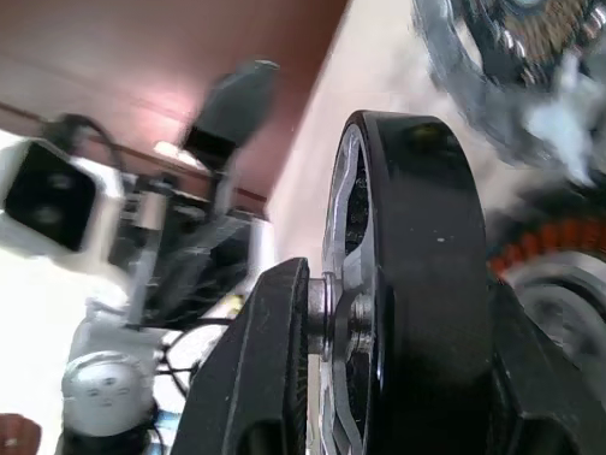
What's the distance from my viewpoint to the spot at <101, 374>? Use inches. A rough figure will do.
About 12 in.
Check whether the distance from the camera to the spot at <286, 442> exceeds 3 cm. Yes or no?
Yes.
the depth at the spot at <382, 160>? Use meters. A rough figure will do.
About 0.07 m.
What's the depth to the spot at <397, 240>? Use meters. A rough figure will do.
About 0.06 m.
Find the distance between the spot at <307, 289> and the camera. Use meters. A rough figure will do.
About 0.09 m.
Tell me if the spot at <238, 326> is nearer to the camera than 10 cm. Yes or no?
Yes.
